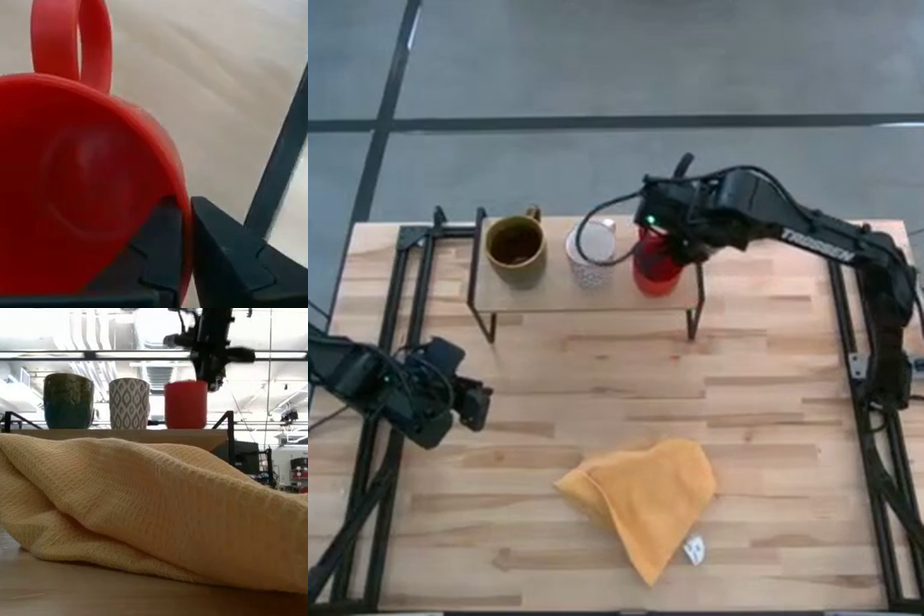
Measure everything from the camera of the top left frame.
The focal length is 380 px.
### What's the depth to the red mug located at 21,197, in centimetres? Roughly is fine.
14 centimetres.

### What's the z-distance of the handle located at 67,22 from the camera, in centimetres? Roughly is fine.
The camera is 10 centimetres from the handle located at 67,22.

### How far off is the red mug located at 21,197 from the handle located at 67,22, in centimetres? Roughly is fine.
roughly 7 centimetres

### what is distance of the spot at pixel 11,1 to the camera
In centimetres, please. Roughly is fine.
That's 20 centimetres.

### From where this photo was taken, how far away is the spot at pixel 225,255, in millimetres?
72 millimetres from the camera.

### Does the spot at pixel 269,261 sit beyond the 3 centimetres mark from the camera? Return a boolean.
true

